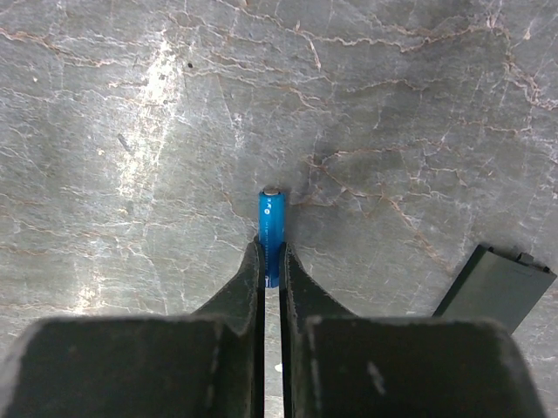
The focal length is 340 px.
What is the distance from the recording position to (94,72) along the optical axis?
0.414 feet

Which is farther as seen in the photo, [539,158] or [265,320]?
[539,158]

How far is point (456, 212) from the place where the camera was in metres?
0.145

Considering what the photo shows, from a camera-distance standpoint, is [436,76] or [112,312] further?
[112,312]

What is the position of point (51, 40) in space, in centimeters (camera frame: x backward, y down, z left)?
(-12.2, -6.1, 8.2)

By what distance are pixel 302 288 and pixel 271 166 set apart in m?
0.060

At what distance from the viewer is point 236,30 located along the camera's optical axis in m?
0.121

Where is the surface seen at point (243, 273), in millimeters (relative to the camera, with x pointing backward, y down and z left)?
(-108, 20, 11)

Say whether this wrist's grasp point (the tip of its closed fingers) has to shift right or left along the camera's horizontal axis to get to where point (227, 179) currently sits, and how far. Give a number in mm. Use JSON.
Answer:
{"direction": "left", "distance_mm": 18}

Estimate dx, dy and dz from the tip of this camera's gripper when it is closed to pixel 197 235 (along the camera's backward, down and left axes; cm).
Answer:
(-0.1, -0.7, 3.3)

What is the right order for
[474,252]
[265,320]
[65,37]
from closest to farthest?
[265,320]
[65,37]
[474,252]

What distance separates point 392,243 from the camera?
151 mm

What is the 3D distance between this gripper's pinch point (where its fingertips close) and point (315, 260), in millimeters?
21

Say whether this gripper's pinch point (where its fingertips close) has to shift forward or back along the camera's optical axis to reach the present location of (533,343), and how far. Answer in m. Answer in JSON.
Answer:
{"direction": "forward", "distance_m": 0.022}

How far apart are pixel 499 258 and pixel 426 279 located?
31mm

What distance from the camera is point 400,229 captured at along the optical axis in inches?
5.84

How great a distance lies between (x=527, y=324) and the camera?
0.546 ft

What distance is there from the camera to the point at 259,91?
0.421ft

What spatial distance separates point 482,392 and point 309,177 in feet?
0.374

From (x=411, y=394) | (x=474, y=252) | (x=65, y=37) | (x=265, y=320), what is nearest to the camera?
(x=411, y=394)

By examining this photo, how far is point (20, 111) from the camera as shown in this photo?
132mm

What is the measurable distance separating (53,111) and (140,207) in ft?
0.162

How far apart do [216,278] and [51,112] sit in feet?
0.314

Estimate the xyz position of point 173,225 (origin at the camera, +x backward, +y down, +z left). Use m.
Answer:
(-0.149, 0.007, 0.045)

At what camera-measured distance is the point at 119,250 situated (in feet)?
0.503

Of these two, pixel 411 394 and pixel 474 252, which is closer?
pixel 411 394

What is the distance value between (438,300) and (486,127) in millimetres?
81
